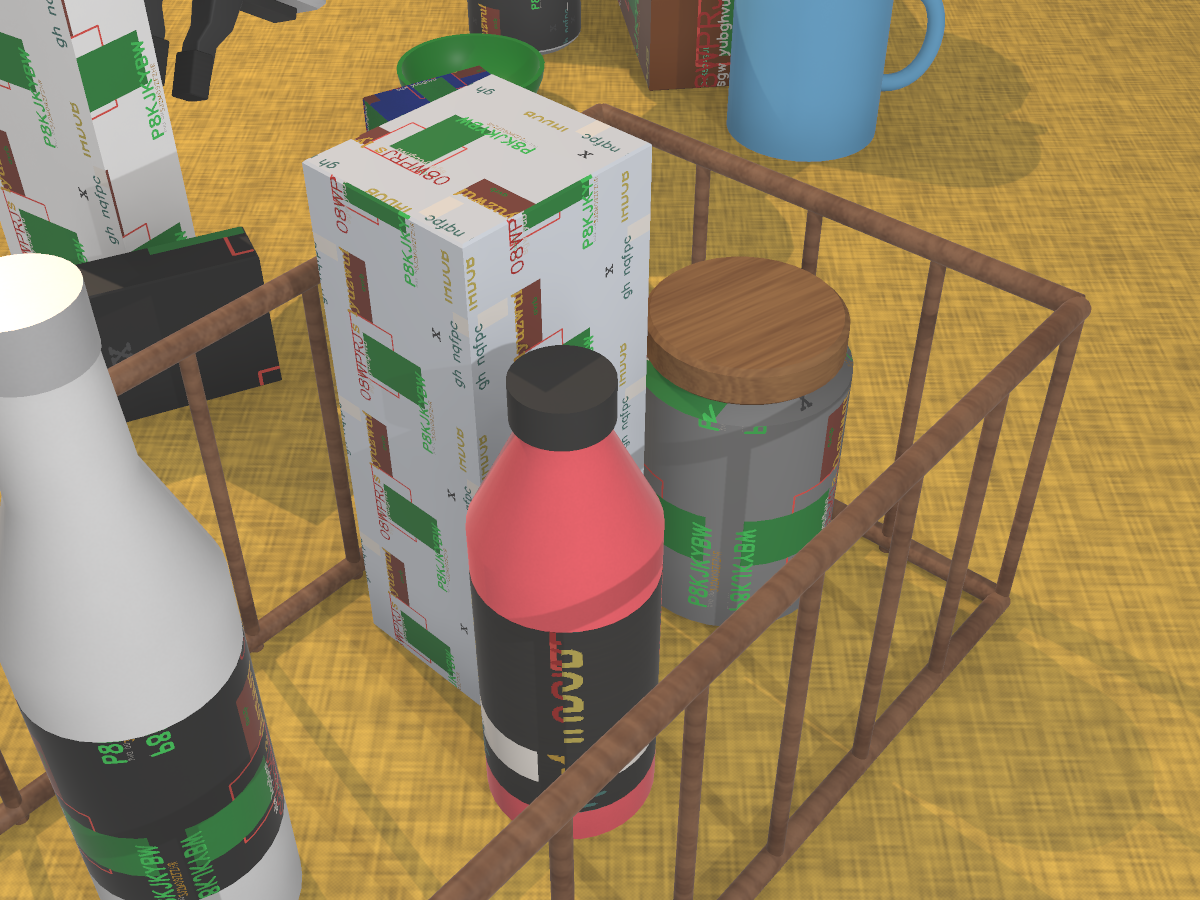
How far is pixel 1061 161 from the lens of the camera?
2.650 feet

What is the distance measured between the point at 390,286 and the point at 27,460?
12.7 centimetres

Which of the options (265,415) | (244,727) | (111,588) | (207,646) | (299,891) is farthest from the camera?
(265,415)

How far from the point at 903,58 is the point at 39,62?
548mm

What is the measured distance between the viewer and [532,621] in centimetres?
39.9

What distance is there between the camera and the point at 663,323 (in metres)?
0.475

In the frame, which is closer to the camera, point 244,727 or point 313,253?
point 244,727

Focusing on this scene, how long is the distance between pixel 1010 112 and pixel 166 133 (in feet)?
1.648

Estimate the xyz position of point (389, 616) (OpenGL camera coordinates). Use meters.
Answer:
(-0.078, -0.062, -0.524)

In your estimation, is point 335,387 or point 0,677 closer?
point 0,677

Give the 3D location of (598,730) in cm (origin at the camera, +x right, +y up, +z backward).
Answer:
(0.0, -8.6, -43.1)

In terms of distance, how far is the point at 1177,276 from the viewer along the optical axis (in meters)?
0.718

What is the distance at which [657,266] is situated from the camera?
72.6cm

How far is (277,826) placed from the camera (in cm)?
42.1

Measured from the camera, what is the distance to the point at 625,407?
47.2cm

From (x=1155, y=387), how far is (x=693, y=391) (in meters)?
0.290

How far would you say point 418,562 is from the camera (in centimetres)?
48.5
